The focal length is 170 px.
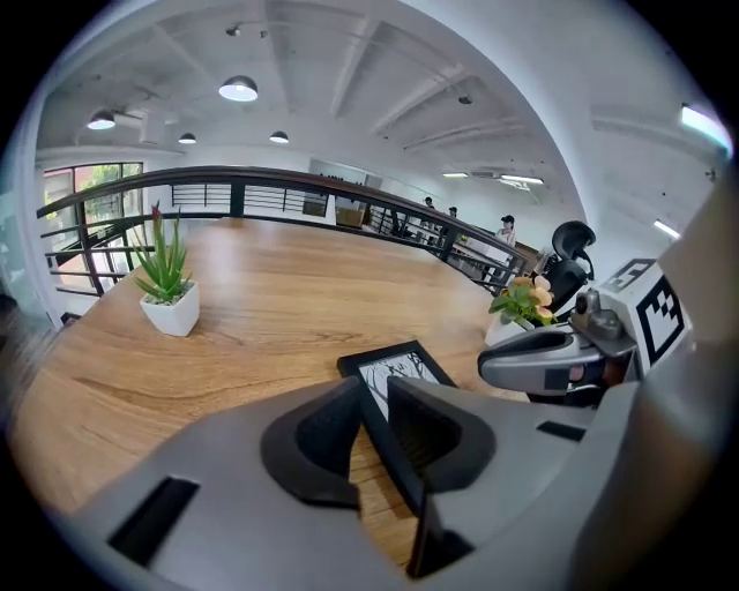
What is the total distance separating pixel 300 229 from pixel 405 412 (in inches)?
27.39

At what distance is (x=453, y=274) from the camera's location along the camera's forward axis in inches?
25.69

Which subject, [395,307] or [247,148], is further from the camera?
[247,148]

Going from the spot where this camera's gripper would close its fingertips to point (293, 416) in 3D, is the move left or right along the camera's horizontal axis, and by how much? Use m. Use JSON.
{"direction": "left", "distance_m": 0.038}

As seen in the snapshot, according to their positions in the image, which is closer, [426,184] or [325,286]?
[325,286]

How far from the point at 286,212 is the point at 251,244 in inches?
217.89

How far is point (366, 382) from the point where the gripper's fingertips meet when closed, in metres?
0.060

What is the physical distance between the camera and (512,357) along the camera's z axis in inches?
4.54

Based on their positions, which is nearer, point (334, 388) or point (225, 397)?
point (334, 388)

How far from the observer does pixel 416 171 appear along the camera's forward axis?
511.9 cm

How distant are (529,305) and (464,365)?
137 millimetres

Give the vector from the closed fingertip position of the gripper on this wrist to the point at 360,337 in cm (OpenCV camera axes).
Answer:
(-2.0, 0.6, 11.1)

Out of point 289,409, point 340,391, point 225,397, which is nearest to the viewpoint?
point 289,409

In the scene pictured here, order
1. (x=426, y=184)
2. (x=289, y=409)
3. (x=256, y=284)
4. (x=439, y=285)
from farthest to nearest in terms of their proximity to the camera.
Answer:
(x=426, y=184)
(x=439, y=285)
(x=256, y=284)
(x=289, y=409)

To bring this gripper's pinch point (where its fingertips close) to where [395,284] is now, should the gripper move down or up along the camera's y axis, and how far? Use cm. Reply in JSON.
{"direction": "up", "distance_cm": 7.1}

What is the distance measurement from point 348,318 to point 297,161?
6.107 m

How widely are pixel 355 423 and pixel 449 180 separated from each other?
286.55 inches

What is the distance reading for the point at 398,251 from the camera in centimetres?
72.6

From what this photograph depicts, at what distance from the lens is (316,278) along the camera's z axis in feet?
1.067

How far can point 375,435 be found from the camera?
115 mm

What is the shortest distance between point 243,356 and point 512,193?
6.173 metres

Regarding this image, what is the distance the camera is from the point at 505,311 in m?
0.236

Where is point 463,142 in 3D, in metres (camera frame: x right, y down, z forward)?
(2.382, -3.805, 3.273)

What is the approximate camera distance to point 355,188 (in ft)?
2.521

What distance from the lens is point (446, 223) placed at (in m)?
1.009

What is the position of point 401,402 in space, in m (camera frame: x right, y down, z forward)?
(0.017, 0.060, 0.084)

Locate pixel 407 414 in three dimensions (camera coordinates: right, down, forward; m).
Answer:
(0.019, 0.064, 0.078)
